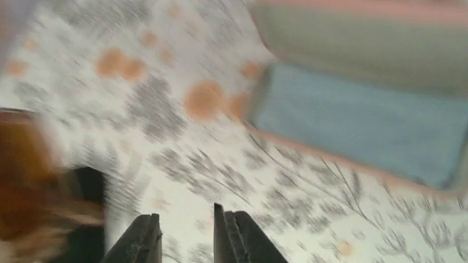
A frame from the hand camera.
As seen in the frame, should the lid be carried up or down to reach the light-blue cloth @ <398, 131>?
=> down
Need to move the gripper away from the light-blue cloth @ <398, 131> — which way sideways should it go?
=> left
Moving forward 9cm, would the gripper's fingertips stop short of the lid? Return a boolean.
=> True
The camera is staying still. Which way should the lid move so it's centred from side to side in the photo?
=> left
Does moving the gripper forward 40cm result in the fingertips stopping short of the light-blue cloth @ <398, 131>? Return a boolean.
=> False
